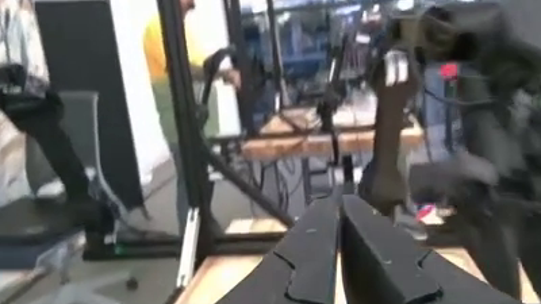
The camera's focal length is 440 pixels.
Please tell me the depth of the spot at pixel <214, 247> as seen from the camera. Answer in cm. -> 93.6cm.
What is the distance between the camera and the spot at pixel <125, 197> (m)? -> 3.498m.
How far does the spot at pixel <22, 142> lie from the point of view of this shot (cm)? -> 294.2cm.
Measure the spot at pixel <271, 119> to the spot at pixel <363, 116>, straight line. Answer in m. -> 0.493m.
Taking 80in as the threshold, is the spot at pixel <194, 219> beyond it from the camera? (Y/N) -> N.
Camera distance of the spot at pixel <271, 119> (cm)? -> 236.4cm.
